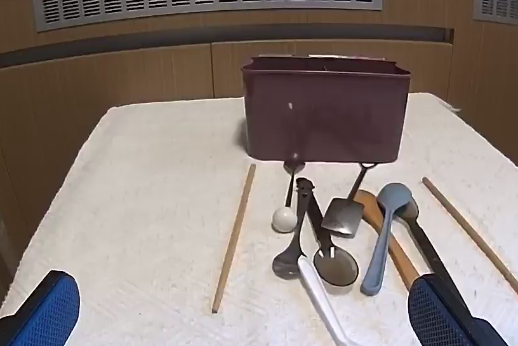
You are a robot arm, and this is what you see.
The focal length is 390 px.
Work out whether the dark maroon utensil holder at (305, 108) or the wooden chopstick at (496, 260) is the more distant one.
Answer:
the dark maroon utensil holder
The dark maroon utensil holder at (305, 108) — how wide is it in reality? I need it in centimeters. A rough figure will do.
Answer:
18 cm
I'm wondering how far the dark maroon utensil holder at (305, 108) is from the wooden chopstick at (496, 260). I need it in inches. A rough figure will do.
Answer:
10 in
